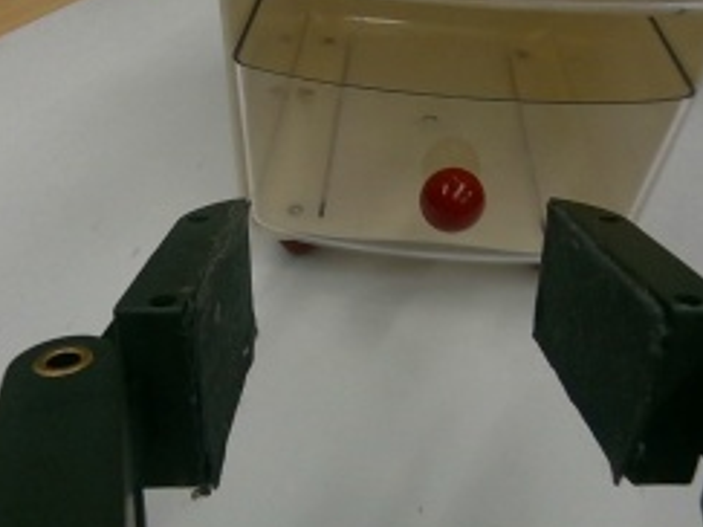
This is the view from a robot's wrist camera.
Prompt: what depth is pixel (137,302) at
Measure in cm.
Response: approx. 7.7 cm

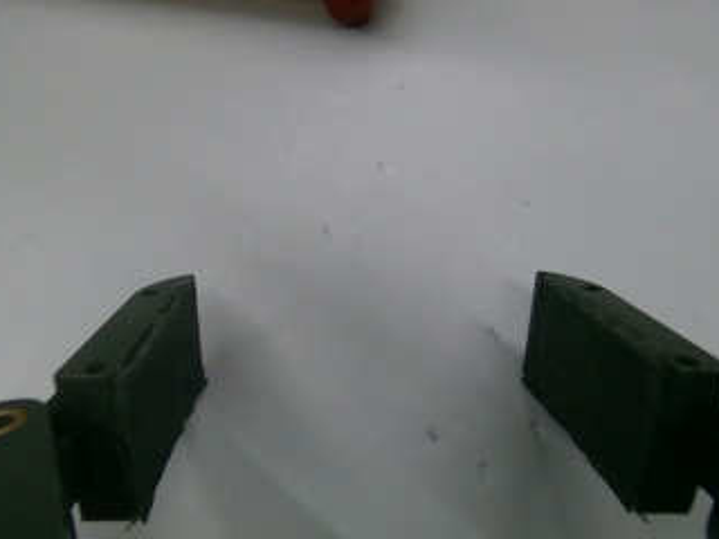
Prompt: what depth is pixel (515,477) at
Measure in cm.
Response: approx. 10.2 cm

